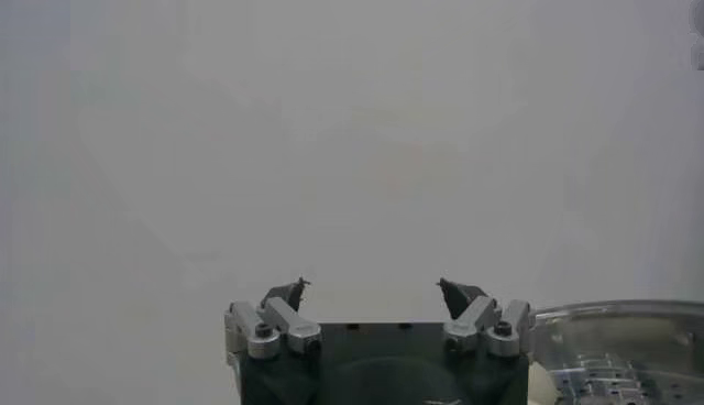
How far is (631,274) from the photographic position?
0.510 meters

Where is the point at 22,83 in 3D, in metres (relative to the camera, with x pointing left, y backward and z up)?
(0.407, -0.441, 0.148)

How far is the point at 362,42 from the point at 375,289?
324mm

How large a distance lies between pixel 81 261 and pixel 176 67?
0.901ft

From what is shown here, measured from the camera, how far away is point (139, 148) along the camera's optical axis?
45.6 centimetres

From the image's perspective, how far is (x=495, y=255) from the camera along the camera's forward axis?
0.494 m

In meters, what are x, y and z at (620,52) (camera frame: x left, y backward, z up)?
(-0.367, -0.491, 0.208)

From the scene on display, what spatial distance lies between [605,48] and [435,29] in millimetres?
239

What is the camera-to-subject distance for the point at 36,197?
450mm

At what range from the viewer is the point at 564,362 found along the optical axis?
422mm

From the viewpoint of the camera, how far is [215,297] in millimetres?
468

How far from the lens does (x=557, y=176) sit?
49.7cm

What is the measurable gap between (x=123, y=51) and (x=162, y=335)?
1.193 ft

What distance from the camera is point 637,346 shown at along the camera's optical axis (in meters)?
0.382

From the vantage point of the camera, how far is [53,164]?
0.450 metres

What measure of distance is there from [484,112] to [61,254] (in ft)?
1.904

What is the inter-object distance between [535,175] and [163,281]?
514 mm

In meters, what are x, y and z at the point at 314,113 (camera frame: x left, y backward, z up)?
(0.051, -0.467, 0.116)
